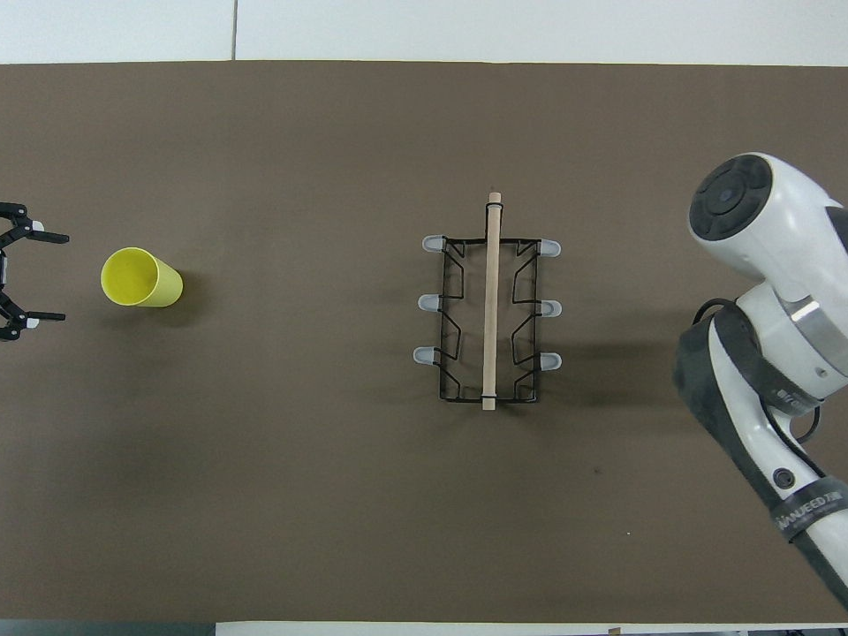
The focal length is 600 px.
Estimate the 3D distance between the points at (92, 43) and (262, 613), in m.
0.867
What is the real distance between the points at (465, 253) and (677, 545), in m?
0.494
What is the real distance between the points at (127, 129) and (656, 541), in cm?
95.6
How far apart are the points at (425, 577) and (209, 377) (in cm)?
40.4
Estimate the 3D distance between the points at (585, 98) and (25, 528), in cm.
98.6
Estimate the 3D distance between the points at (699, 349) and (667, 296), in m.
0.409
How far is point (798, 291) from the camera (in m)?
0.414
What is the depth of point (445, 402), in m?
0.843
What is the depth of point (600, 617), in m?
0.813
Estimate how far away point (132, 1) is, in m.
0.916
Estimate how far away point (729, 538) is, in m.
0.819
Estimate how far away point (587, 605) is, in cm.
81.3
